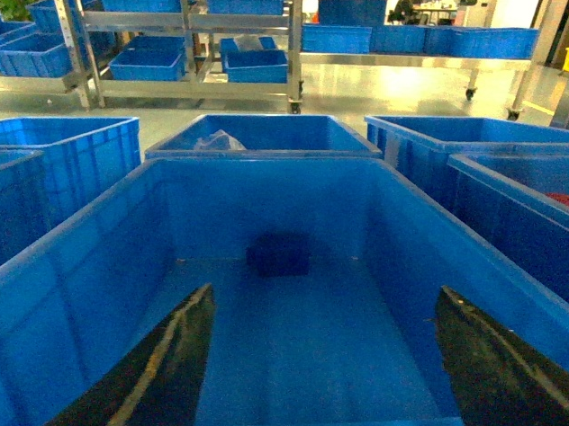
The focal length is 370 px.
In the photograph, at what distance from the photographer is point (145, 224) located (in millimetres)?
432

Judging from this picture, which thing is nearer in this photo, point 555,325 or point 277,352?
point 555,325

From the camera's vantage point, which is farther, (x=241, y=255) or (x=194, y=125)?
(x=194, y=125)

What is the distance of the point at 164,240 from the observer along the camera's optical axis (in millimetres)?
498

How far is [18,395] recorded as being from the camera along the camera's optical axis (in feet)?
0.703

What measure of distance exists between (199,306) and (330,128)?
851 millimetres

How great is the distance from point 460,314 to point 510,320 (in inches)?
6.35

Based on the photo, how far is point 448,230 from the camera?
29.1cm

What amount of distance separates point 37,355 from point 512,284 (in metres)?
0.297

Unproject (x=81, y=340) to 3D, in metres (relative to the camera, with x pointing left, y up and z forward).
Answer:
(0.158, -0.099, 0.283)

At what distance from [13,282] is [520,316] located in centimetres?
29.5

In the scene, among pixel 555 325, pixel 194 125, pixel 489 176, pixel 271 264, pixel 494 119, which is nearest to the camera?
pixel 555 325

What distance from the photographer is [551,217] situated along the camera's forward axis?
1.048 feet

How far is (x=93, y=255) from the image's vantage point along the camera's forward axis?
307 millimetres

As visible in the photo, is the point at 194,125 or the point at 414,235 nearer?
the point at 414,235

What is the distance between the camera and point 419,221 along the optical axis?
34.8 cm

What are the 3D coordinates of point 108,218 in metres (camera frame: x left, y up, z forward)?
(0.162, -0.006, 0.339)

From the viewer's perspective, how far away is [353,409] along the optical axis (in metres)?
0.317

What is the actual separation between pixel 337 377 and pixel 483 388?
29.7 centimetres

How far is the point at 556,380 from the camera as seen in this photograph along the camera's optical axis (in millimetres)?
67

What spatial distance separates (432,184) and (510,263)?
0.367 meters

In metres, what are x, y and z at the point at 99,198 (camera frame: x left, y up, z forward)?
(0.170, 0.014, 0.339)

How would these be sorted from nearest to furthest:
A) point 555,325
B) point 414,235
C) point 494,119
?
point 555,325
point 414,235
point 494,119
